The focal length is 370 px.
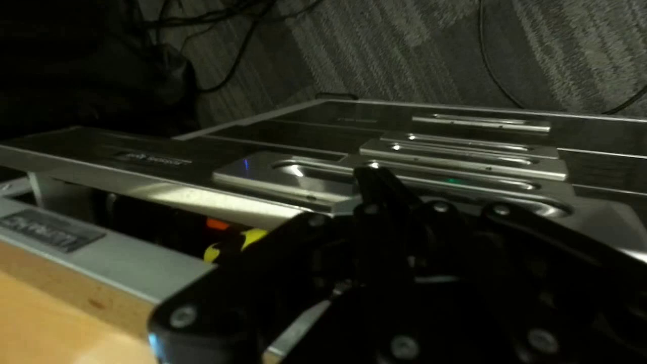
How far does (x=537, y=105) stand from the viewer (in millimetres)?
788

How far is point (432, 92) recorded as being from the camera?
883 mm

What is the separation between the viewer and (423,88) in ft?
2.921

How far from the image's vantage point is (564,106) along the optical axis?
0.766 m
